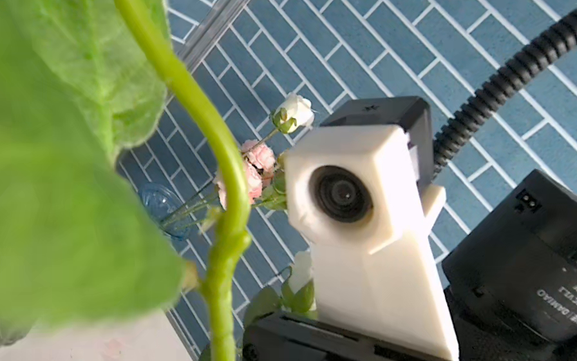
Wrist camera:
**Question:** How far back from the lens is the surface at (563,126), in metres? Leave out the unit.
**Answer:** 0.651

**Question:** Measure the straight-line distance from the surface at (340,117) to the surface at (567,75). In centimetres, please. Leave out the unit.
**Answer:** 64.4

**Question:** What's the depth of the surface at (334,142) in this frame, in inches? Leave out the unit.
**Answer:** 4.2

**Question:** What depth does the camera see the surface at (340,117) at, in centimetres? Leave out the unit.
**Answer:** 11.8

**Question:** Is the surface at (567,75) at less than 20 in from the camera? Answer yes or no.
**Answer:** No

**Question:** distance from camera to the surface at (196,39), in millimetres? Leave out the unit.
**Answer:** 825

